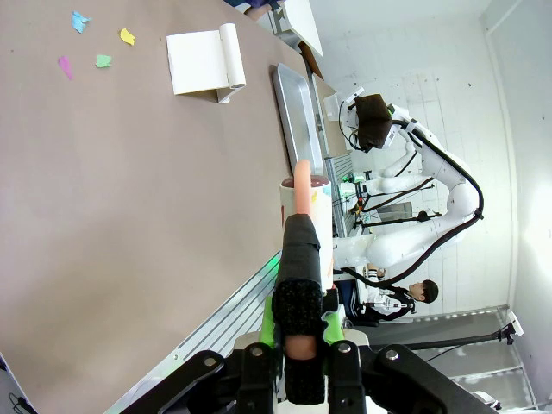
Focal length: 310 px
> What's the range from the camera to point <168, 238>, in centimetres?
39.8
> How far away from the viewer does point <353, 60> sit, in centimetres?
366.0
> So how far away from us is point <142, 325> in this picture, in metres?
0.332
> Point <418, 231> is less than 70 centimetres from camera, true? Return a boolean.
False
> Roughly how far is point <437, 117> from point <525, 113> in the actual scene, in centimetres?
115.3
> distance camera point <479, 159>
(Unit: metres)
3.299
